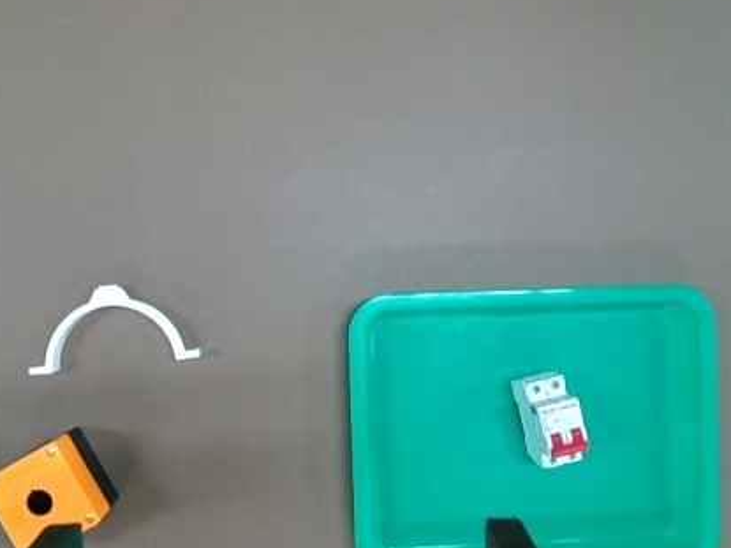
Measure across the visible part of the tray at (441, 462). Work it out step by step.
Real size ≈ 32.9 cm
Opposite edges: (353, 442), (717, 430)
Size in the image = √((717 − 353)² + (442 − 430)²) = 364 px
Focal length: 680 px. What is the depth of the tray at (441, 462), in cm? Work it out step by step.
Depth = focal length × real size / size in the image = 680 × 32.9 / 364 = 61.5 cm
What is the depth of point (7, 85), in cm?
61.7
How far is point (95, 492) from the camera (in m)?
0.577
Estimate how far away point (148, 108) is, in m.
0.621
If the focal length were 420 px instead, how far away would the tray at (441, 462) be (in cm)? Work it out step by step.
Depth = focal length × real size / size in the image = 420 × 32.9 / 364 = 38.0 cm
